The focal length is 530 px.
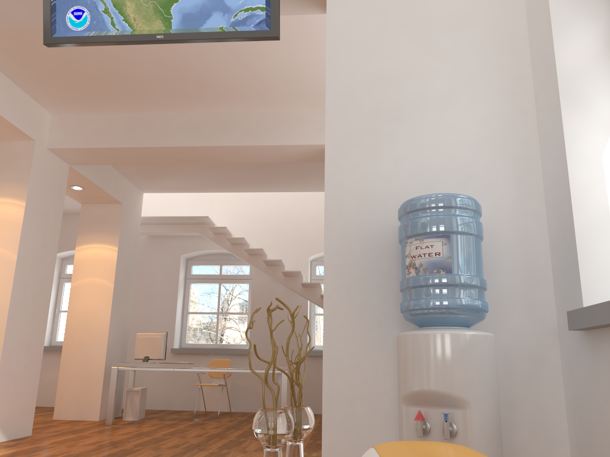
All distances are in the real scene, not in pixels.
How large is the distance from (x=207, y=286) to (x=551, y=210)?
9511 millimetres

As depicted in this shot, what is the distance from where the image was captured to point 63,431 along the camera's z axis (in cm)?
582

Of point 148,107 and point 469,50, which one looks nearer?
point 469,50

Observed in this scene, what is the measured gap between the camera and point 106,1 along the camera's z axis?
3062 millimetres

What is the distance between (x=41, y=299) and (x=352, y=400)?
438 cm

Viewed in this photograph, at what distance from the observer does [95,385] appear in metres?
7.07

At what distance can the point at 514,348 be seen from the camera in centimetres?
251

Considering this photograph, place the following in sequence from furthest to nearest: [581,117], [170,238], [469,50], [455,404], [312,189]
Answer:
[170,238] > [312,189] > [469,50] > [581,117] > [455,404]

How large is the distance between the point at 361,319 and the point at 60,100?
175 inches

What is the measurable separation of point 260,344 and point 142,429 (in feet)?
9.91

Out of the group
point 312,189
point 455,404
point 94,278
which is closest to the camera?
point 455,404

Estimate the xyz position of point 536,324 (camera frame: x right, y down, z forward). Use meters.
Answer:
(1.11, 0.46, 2.53)

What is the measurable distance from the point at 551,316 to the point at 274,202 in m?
7.29

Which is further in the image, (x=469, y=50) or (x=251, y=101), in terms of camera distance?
(x=251, y=101)

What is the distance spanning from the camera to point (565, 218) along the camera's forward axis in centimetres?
243

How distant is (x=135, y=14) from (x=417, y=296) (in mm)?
2256

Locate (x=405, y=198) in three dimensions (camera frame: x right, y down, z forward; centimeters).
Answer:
(52, -16, 274)

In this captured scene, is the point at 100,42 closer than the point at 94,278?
Yes

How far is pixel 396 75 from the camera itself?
293 cm

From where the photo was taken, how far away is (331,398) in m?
2.52

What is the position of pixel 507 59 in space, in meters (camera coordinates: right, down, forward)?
(1.11, -0.93, 2.90)

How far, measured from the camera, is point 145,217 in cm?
848

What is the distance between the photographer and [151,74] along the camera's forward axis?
4.99 m
